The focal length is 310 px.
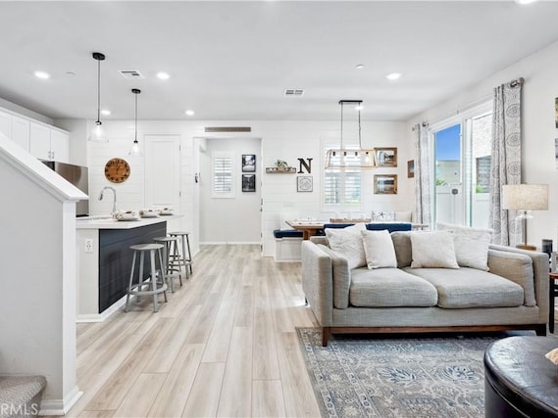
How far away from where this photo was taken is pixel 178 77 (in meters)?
4.09

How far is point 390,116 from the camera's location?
6.29m

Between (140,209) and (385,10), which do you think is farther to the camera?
(140,209)

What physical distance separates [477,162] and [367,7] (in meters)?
3.26

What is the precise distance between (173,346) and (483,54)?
176 inches

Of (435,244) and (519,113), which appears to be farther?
(519,113)

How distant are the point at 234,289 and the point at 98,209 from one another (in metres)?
4.01

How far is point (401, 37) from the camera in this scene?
317cm

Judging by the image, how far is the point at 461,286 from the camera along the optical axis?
8.43 feet

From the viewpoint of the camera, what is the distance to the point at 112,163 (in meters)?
6.25

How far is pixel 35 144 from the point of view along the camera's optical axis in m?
5.08

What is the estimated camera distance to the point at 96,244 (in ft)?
9.87

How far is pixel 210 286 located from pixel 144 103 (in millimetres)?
3331

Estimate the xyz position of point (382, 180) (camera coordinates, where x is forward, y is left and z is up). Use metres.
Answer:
(6.77, -2.24, 0.62)

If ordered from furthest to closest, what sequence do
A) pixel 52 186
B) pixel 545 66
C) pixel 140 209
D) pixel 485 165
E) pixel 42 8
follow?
1. pixel 140 209
2. pixel 485 165
3. pixel 545 66
4. pixel 42 8
5. pixel 52 186

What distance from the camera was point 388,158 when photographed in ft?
22.2

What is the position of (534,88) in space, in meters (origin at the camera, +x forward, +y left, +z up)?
(3.63, -2.90, 1.37)

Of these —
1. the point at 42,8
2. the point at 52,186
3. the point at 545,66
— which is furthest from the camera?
the point at 545,66

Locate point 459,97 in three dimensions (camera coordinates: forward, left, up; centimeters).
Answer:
(501, -285, 177)

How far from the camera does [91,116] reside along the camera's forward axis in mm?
5920

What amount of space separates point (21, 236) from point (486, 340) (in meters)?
3.46

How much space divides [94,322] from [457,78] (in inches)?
211

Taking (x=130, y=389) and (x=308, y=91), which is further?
(x=308, y=91)
